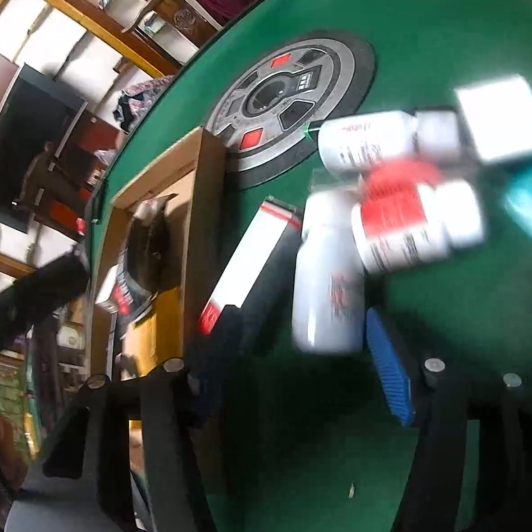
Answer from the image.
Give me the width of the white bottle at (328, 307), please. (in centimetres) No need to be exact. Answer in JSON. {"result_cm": 3}
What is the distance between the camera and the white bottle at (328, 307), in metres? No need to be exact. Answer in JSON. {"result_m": 0.11}
